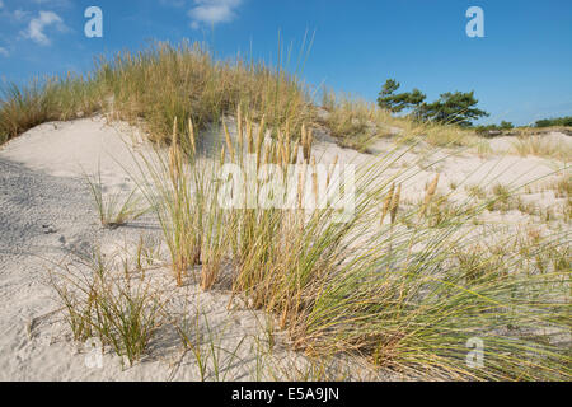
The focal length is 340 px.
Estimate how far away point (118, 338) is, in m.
1.146
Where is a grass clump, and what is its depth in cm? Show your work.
Position in the image: (108, 304)
Endpoints: (60, 266), (151, 337)
Size in the image = sqrt((151 - 60)^2 + (337 - 266)^2) = 115 px
Real size: about 42.0 cm
Distance from the camera = focal length * real size / size in the image = 340 * 42.0 / 115 = 124.2 cm
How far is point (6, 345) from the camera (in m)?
1.108
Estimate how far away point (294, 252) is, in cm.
126.0
